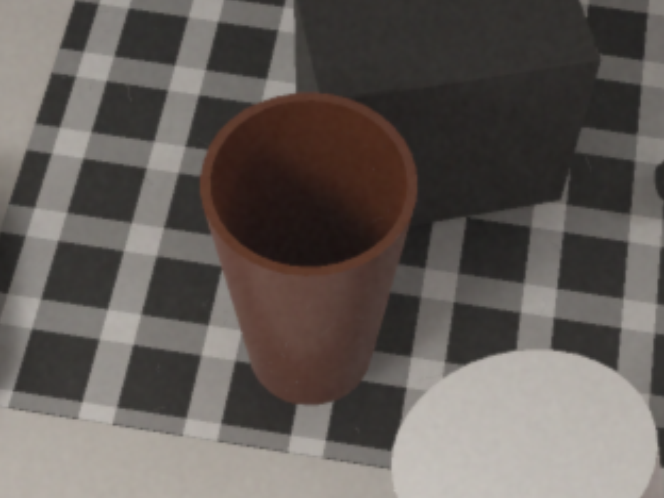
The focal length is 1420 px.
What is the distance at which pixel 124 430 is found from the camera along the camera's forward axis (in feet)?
1.68

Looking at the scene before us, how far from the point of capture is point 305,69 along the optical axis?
50.1cm

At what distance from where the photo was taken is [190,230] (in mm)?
552

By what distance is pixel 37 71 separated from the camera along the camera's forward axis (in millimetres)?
590

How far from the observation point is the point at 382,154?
1.463 feet

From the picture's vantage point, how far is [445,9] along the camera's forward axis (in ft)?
1.61
